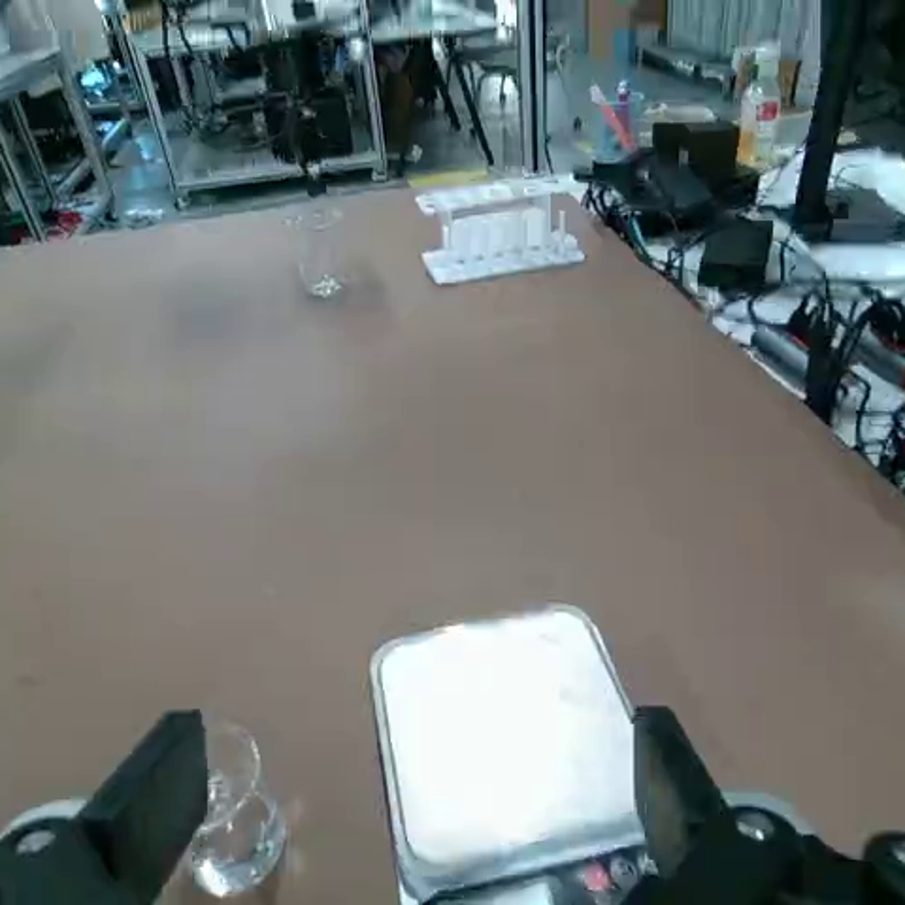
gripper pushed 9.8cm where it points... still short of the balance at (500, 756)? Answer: yes
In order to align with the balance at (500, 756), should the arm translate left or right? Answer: right
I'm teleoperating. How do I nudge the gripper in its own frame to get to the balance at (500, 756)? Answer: right by 2.6cm; down by 13.6cm; forward by 22.5cm
